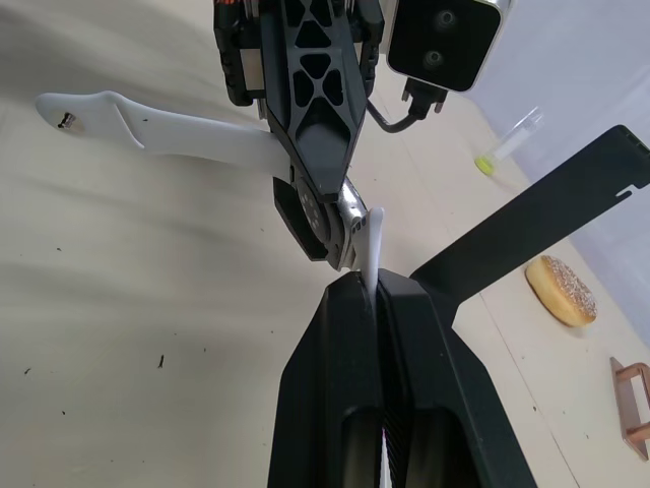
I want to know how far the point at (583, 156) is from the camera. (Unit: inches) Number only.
8.5
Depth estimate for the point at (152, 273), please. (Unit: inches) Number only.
7.6
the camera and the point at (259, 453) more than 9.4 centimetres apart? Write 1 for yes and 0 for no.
1
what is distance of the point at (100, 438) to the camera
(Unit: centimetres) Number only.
14.3
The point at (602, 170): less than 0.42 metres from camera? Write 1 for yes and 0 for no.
1
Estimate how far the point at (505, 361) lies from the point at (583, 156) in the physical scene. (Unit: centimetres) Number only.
19.2
